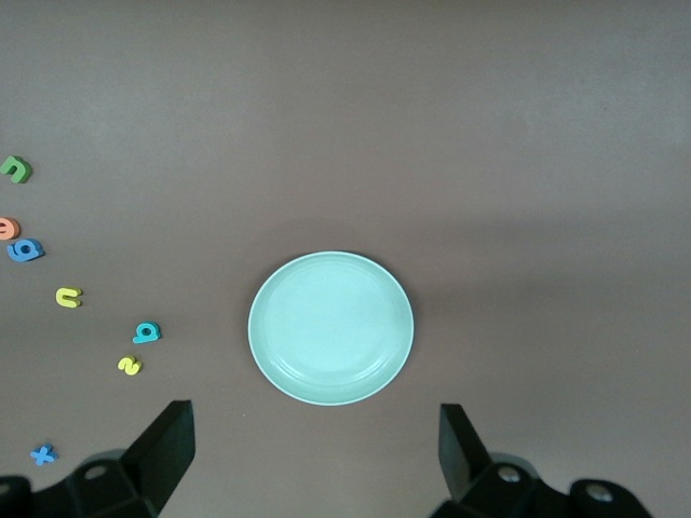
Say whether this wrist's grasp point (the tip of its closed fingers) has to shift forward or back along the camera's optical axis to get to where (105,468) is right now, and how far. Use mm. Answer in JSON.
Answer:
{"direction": "back", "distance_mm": 55}

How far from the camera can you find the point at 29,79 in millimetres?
448

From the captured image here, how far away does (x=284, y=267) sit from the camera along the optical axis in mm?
480

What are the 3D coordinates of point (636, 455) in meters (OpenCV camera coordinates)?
(0.407, 0.276, 0.584)

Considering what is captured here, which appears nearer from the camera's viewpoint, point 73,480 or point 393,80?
point 73,480

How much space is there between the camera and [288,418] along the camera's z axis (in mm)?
555

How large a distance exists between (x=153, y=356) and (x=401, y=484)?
0.38 m

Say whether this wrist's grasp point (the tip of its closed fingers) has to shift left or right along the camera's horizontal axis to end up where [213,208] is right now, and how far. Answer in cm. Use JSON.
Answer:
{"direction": "left", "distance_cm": 14.7}

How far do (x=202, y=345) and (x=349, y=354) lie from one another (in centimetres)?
18.6

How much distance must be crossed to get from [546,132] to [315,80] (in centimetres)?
27.0

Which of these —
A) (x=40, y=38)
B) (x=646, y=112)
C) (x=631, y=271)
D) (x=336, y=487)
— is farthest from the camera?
(x=336, y=487)

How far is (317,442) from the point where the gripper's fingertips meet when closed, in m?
0.45

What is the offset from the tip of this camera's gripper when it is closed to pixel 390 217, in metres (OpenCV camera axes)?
(0.061, -0.111, 0.332)

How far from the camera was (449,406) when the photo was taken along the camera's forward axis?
5.81 inches

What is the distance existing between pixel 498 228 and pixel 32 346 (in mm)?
597

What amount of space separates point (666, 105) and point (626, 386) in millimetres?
359

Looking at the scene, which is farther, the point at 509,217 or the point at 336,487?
the point at 336,487

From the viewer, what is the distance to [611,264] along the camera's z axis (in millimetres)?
517

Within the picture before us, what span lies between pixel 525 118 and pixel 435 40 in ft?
0.44

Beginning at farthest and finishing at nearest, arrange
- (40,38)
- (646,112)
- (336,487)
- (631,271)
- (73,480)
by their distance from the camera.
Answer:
(336,487) → (631,271) → (646,112) → (40,38) → (73,480)

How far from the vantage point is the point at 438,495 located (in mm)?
592

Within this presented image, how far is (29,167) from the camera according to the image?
46.7 centimetres

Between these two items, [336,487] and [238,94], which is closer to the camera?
[238,94]

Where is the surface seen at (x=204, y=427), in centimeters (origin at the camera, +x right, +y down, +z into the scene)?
(-19.2, 22.4, 55.6)

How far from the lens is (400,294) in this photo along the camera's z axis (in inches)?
19.49

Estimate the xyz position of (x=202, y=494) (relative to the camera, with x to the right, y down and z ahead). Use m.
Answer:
(-0.204, 0.329, 0.581)

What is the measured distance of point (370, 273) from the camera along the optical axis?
0.50 m
